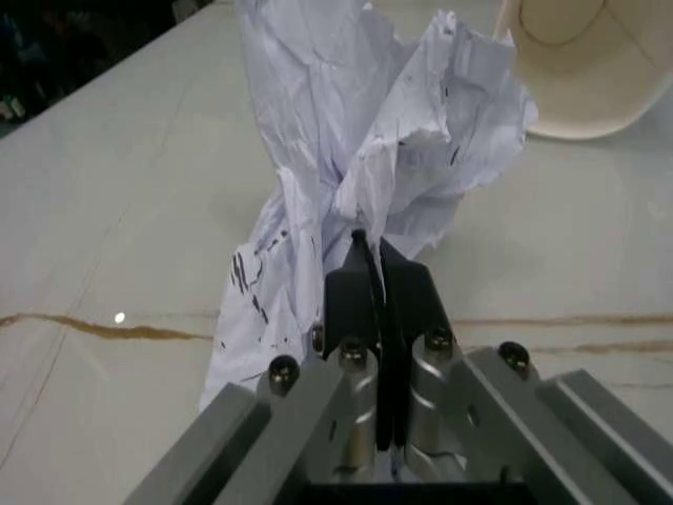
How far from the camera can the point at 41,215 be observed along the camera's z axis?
0.22m

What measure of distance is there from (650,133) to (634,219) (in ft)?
0.20

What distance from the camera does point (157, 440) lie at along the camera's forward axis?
0.13 meters

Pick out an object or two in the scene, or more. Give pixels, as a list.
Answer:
- crumpled white tissue (358, 158)

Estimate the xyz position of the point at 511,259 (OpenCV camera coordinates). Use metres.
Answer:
(0.080, 0.002, 0.152)

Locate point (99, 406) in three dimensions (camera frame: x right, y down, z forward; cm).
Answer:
(-9.6, 4.7, 13.7)

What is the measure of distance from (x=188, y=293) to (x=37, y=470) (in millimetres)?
73

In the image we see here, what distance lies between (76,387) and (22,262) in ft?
0.32

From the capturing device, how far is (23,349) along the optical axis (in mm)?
159

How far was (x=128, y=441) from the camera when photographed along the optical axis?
128mm

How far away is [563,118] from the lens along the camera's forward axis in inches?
8.02

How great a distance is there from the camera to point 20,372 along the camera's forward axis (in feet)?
0.50

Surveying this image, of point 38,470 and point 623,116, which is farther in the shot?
point 623,116

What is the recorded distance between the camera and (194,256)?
0.586ft

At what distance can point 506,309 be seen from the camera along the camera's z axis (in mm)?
138

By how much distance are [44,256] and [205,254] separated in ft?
0.34

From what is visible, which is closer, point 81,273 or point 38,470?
point 38,470
